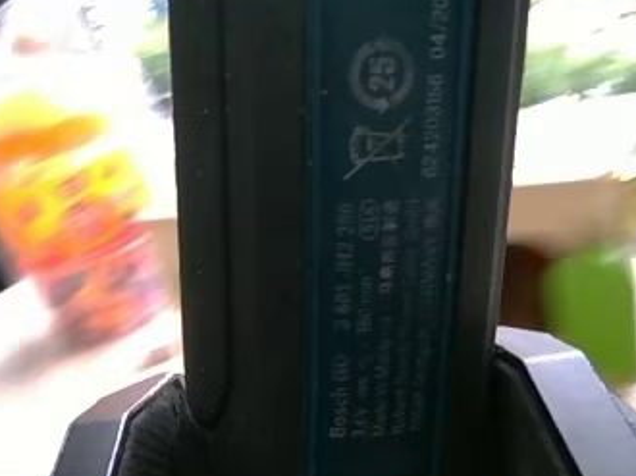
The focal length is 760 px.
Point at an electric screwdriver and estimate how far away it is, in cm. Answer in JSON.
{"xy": [349, 22], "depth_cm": 6.1}
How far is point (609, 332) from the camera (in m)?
0.314
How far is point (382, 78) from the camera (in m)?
0.063
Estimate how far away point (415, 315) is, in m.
0.069
